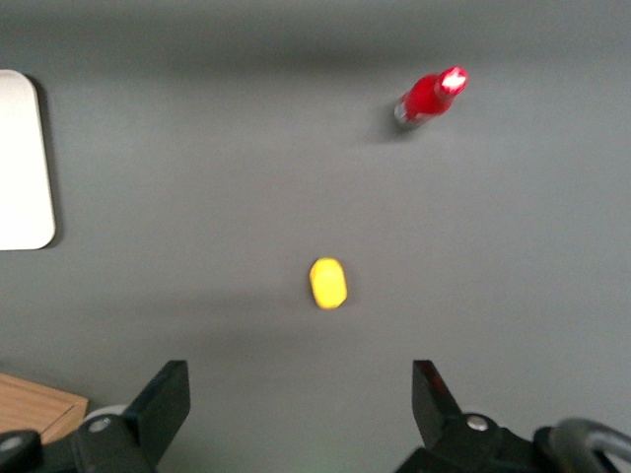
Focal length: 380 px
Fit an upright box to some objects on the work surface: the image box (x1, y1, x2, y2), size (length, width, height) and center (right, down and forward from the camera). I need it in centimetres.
- red bottle: [394, 66, 468, 128], [4.6, 4.2, 18.2], [13.6, -17.1, 48.7] cm
- yellow oval object: [310, 257, 347, 309], [7.8, 5.2, 4.0], [2.0, 7.1, 59.3] cm

